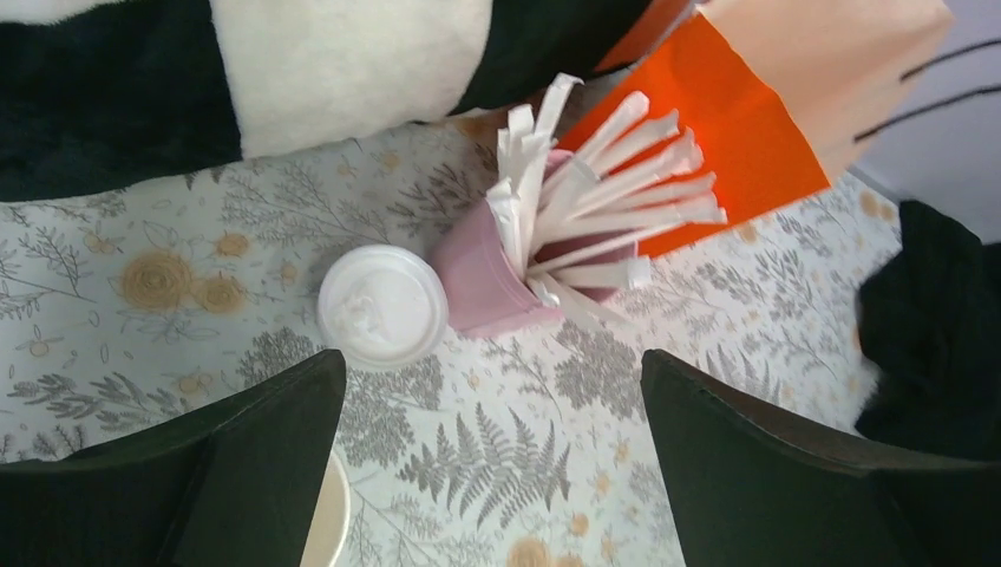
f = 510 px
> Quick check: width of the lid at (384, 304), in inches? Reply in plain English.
3.6 inches wide.
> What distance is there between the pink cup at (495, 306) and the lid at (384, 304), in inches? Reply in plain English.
About 3.3 inches.
